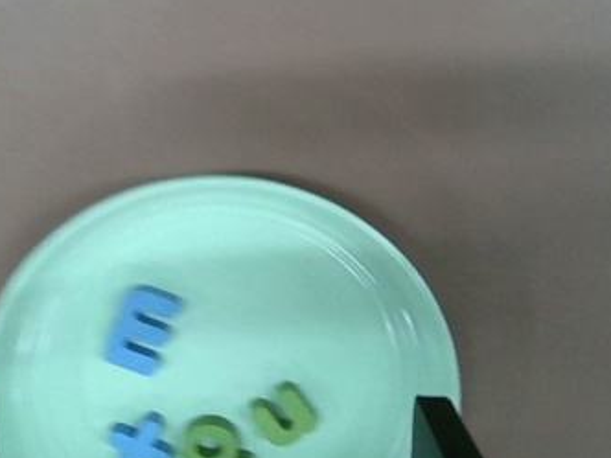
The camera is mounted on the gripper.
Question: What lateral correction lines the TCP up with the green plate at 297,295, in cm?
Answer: Close to 3.2 cm to the right.

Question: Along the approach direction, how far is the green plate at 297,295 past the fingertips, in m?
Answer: About 0.145 m.

